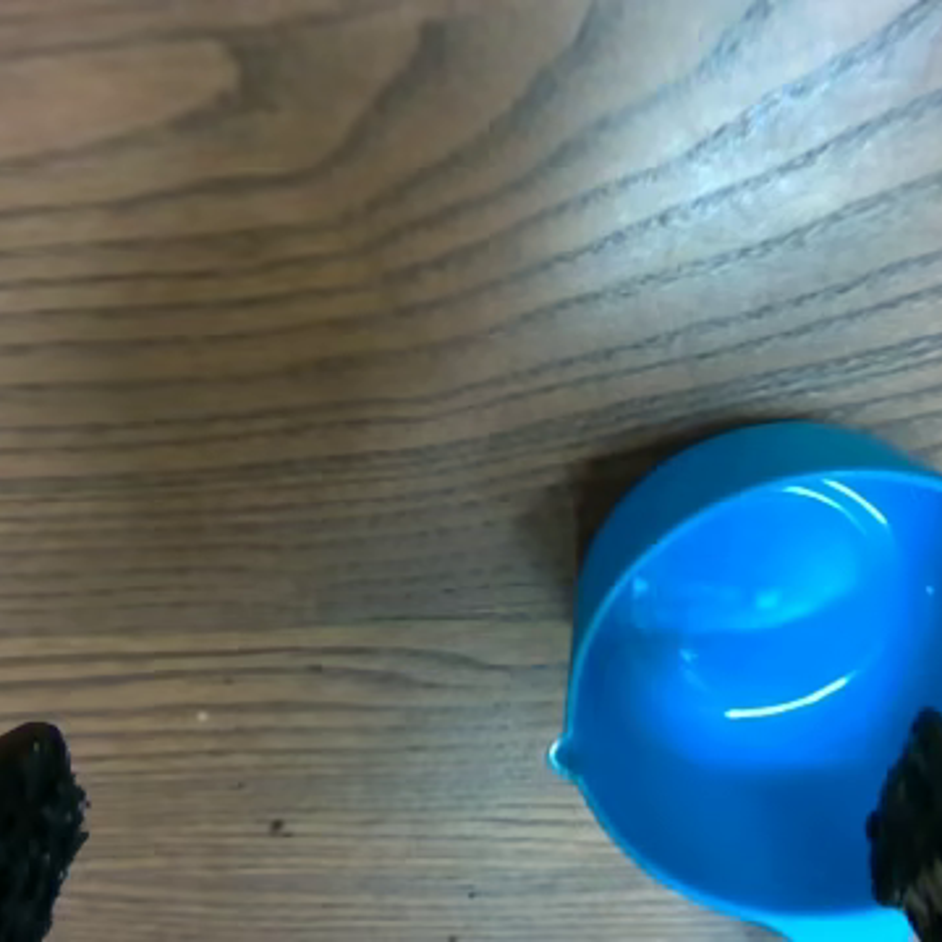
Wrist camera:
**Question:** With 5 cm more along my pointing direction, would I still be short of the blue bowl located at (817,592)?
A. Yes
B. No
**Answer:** A.

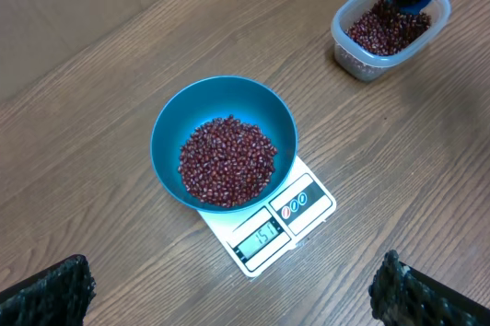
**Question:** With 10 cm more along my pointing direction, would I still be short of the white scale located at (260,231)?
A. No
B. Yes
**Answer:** B.

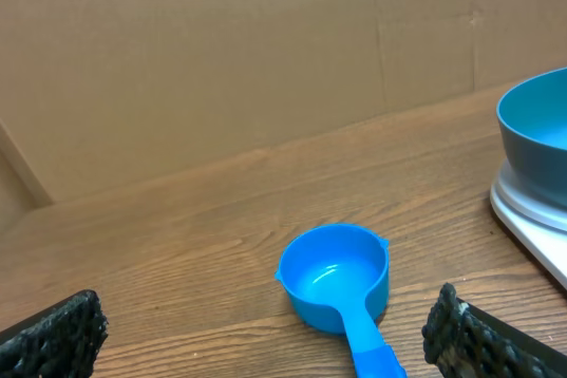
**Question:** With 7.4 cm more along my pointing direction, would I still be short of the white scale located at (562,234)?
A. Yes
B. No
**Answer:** A.

